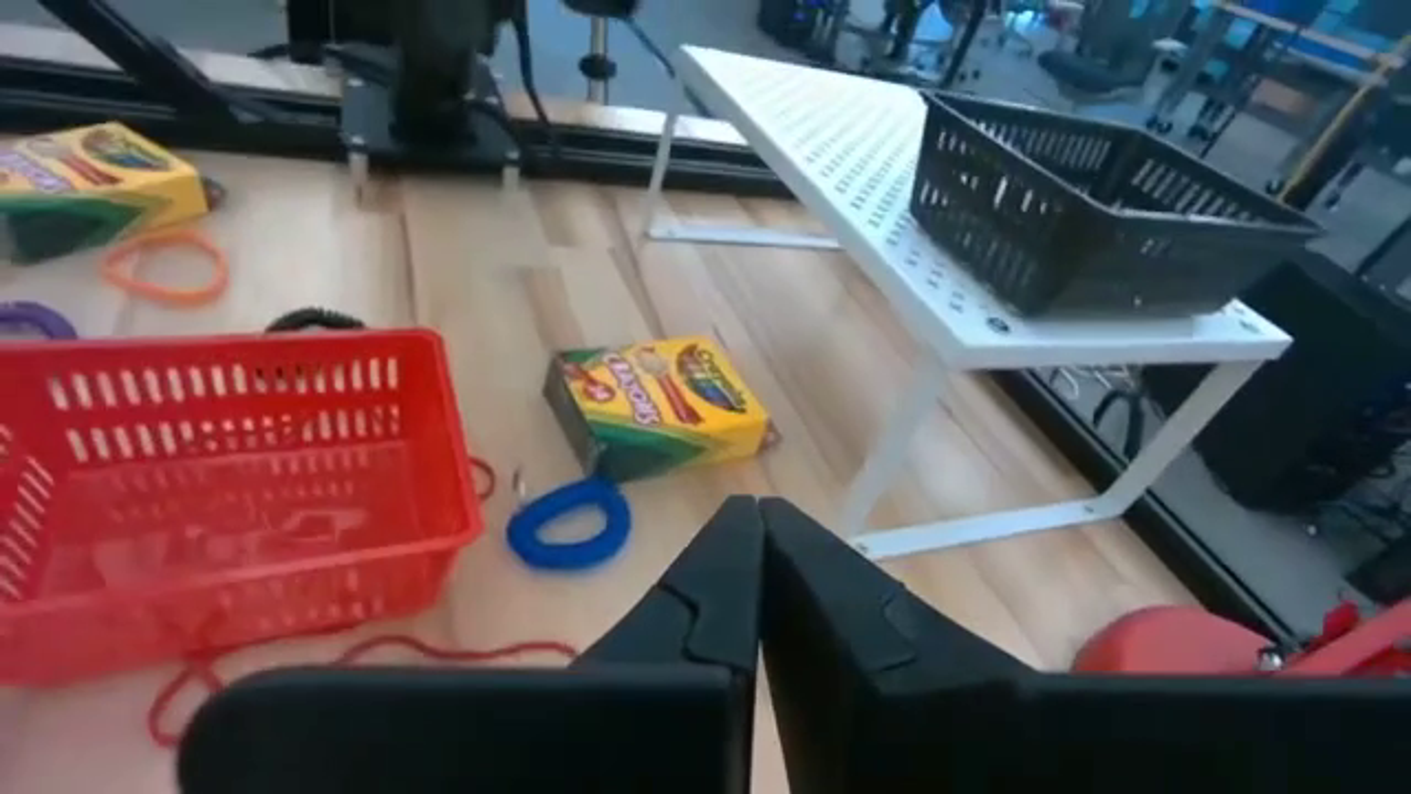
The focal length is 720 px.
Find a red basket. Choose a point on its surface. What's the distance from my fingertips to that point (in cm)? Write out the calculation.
Where the fingertips would meet: pixel (771, 527), depth ≈ 10.9 cm
Red basket: pixel (243, 508), depth ≈ 28.5 cm
Ahead = object depth - fingertip depth = 28.5 - 10.9 = 17.6 cm
Right of the fingertips ≈ -19.5 cm
Down from the fingertips ≈ 2.3 cm
Total distance = √(ahead² + right² + down²) = √(17.6² + (-19.5)² + 2.3²) = 26.4 cm
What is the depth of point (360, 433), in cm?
32.1
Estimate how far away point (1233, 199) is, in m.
0.32
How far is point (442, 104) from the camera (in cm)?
51.6
